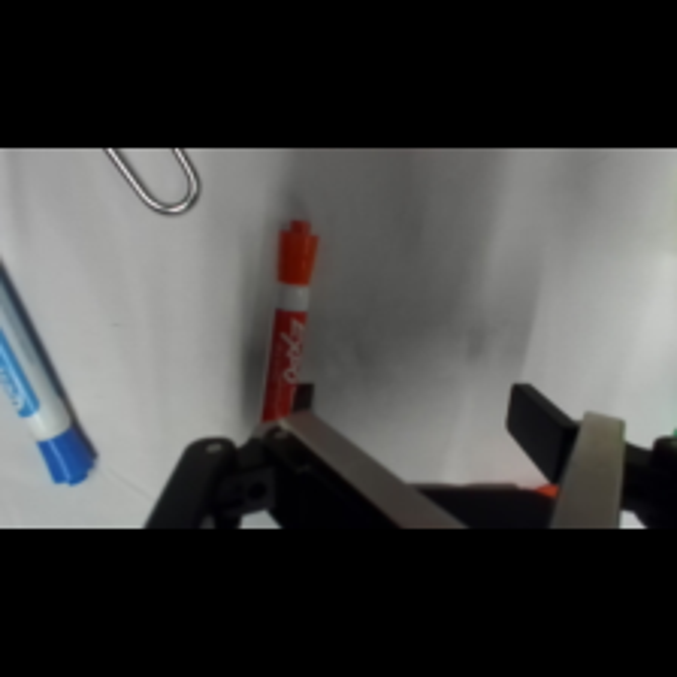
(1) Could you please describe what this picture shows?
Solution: The picture shows a robotic gripper above a pale surface on which markers and a metal paper clip are lying.
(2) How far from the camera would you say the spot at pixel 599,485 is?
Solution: about 8.3 centimeters
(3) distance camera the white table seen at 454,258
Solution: about 19.1 centimeters
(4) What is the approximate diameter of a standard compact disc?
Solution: About 12 centimetres.
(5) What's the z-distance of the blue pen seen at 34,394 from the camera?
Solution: about 17.7 centimeters
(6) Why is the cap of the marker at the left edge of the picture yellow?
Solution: The cap of that marker is blue, not yellow.
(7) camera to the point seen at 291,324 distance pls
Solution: about 17.8 centimeters
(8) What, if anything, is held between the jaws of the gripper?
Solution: Nothing can be seen held between the gripper's jaws.
